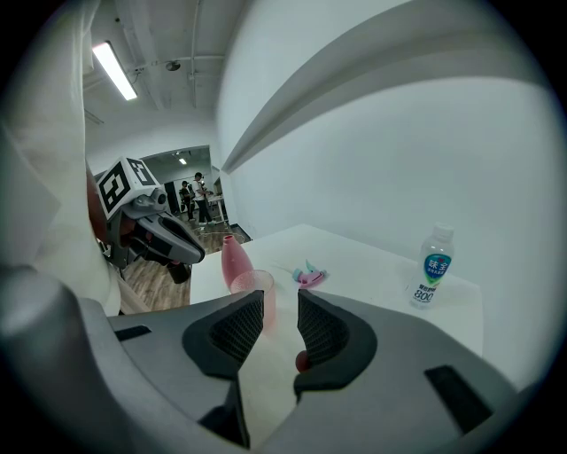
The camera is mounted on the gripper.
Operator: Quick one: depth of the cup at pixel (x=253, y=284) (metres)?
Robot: approximately 0.235 metres
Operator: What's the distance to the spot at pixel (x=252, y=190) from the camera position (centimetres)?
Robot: approximately 174.1 centimetres
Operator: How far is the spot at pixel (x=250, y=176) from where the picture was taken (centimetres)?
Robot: approximately 168.4 centimetres
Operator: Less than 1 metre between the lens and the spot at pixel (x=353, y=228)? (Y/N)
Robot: Y
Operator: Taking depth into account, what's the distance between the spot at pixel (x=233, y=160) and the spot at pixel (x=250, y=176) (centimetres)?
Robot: approximately 86.6 centimetres
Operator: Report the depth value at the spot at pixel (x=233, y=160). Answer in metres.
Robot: approximately 2.205 metres
